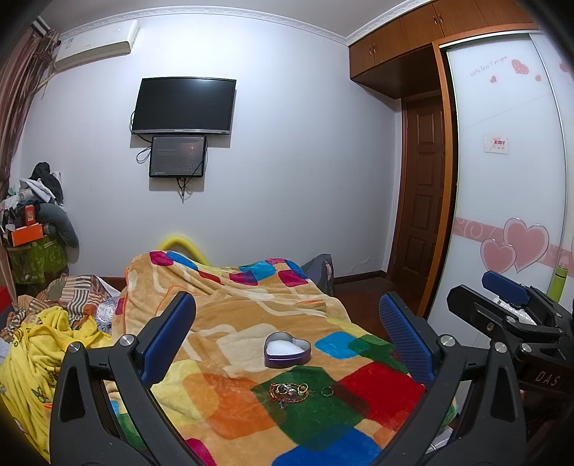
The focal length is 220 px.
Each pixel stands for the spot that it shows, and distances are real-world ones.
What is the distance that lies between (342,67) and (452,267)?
1.972 metres

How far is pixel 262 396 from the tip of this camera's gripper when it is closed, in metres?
0.298

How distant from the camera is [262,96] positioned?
149.4cm

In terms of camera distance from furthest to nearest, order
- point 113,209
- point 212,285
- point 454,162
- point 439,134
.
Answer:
point 439,134 > point 113,209 > point 454,162 > point 212,285

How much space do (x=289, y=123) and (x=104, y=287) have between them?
168.5 cm

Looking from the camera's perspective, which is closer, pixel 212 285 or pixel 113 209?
pixel 212 285

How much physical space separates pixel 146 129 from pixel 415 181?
7.810ft

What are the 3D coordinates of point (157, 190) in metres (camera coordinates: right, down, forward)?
(-0.924, -0.294, 1.365)

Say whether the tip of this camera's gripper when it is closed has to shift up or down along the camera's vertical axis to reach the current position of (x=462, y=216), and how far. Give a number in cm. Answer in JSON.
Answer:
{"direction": "up", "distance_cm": 12.0}

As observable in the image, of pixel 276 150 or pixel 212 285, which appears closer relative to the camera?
pixel 212 285

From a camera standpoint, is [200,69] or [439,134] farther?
[439,134]

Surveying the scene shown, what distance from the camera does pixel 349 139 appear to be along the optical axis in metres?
1.864

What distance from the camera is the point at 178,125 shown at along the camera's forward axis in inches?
49.46

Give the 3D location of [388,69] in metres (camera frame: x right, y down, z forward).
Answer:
(0.871, -1.392, 1.358)

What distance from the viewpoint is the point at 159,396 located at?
0.737ft

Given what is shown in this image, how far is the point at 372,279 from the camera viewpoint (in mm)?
2318

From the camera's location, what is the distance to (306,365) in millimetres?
396

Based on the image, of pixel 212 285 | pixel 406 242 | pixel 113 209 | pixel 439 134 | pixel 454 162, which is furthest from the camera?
pixel 406 242

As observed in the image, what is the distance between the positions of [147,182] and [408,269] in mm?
2466

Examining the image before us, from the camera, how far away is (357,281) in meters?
2.270

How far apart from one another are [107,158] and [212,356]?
159.6 cm

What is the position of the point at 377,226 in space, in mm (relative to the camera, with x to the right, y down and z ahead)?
(966, -57, 2219)

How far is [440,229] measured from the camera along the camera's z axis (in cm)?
106.0

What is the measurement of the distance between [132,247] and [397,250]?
2.497 meters

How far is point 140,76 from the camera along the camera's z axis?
108.4 cm

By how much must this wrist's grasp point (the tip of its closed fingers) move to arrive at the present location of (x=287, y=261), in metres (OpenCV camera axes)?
(0.003, 0.112, 0.938)

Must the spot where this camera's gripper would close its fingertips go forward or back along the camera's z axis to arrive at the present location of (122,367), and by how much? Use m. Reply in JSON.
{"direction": "back", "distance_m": 0.082}
